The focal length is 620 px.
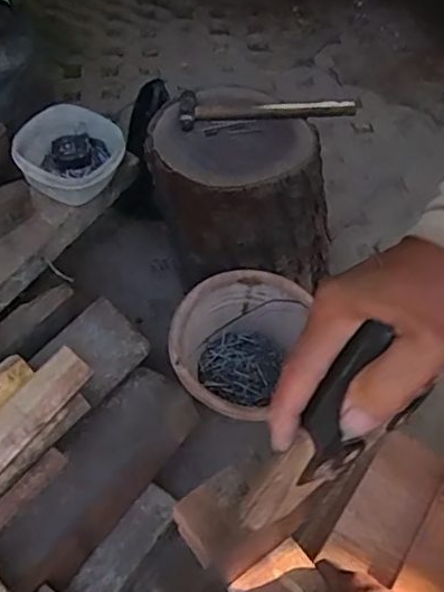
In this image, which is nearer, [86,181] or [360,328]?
[360,328]

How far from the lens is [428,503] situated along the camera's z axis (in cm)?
52.0

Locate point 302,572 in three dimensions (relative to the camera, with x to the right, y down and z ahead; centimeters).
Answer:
(5.5, 18.8, 44.0)

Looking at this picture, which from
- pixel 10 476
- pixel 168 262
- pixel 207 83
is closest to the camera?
pixel 10 476

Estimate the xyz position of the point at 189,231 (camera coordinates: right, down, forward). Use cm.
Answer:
(-5.4, -10.8, 102.3)

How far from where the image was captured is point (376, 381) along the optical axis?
0.321 meters

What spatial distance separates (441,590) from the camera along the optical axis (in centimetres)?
47.0

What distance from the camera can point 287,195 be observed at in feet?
3.129

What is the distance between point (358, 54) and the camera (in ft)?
5.794

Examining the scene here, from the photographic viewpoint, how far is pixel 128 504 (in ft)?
2.982

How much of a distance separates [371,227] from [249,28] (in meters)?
0.881

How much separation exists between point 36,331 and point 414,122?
1.135 meters

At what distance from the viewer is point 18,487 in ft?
2.499

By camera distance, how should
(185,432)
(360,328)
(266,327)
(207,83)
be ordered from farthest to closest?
(207,83) → (266,327) → (185,432) → (360,328)

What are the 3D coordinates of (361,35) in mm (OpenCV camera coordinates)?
(411, -767, 1815)

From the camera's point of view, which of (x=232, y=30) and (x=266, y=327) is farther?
(x=232, y=30)

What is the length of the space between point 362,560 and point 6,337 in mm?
662

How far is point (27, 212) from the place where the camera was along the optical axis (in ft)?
3.201

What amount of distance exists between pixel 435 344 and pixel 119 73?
157.4cm

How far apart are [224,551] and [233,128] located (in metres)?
0.718

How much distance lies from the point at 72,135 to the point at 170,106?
7.18 inches

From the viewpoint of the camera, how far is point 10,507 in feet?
2.439

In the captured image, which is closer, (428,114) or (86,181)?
(86,181)
